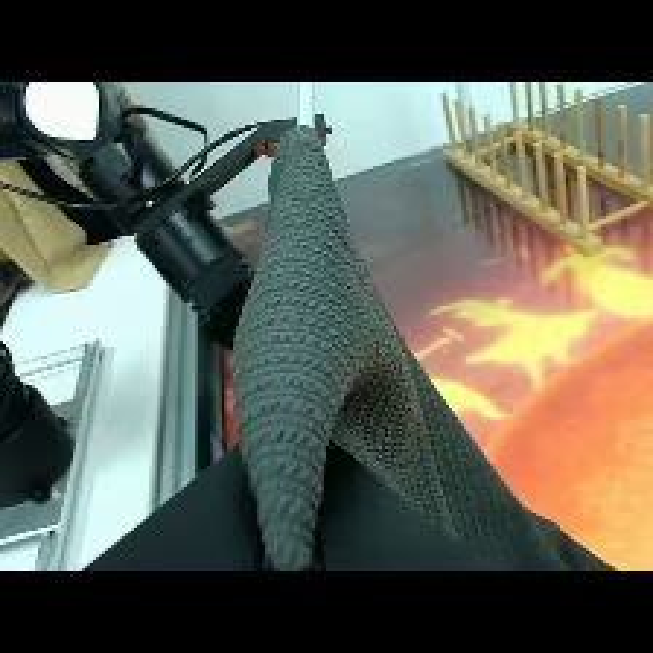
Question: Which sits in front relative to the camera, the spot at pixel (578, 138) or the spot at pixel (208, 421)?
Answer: spot at pixel (208, 421)

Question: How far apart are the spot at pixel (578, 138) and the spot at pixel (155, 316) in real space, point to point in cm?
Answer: 63.7

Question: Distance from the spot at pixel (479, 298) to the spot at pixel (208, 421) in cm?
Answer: 33.3

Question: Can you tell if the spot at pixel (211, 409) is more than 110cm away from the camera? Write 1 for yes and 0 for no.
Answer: 0

